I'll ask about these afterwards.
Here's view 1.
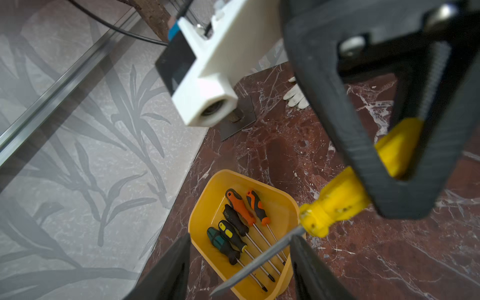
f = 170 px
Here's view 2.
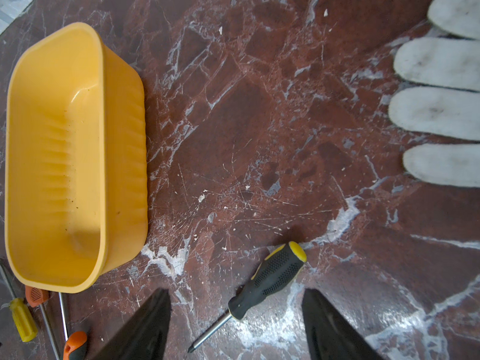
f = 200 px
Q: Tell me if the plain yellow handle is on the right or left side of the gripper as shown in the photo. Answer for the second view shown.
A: left
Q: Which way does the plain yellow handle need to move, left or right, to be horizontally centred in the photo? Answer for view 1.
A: left
